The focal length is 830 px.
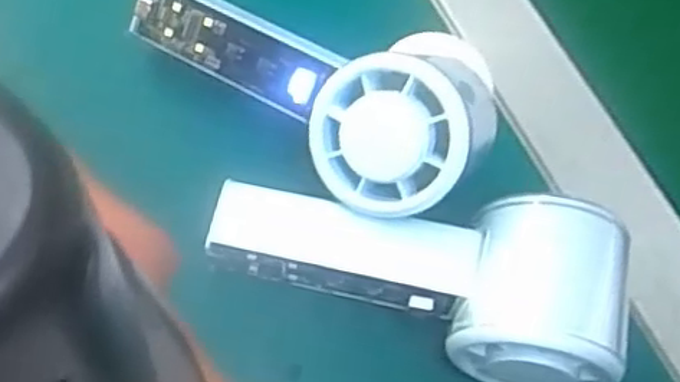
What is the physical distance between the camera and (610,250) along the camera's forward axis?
0.973 feet

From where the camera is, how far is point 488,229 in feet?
1.03

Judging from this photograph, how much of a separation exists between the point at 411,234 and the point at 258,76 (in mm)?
88

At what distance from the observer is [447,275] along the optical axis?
1.003 feet

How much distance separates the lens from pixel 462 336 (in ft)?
0.98

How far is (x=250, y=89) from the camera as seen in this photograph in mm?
336

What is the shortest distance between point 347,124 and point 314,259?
51 millimetres

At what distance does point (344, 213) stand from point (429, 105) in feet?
0.17

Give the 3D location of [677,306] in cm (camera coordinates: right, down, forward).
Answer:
(13.3, 4.7, 35.3)

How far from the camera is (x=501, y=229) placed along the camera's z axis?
0.31 metres

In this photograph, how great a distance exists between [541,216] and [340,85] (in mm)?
85

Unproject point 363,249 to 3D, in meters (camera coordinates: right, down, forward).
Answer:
(0.008, 0.022, 0.310)

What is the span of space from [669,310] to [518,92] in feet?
0.37

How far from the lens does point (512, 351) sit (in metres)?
0.29

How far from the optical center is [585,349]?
0.28 m

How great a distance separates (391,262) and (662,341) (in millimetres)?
116

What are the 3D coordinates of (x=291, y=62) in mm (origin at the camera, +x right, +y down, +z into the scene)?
(-20, -50, 329)

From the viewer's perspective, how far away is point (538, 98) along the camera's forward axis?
39.5 cm
